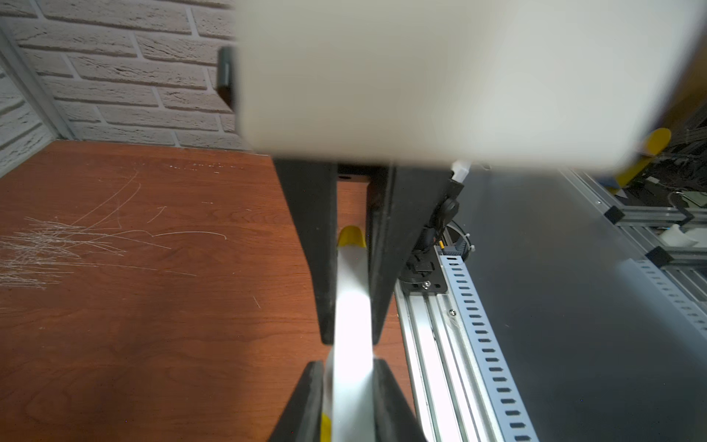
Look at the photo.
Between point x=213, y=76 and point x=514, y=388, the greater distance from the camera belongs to point x=213, y=76.
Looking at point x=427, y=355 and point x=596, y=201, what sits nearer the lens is point x=427, y=355.
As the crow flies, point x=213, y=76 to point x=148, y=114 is 0.187 m.
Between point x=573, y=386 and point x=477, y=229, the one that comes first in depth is point x=573, y=386.
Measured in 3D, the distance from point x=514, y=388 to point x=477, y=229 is 0.260 m.
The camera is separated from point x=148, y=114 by 0.564 m.
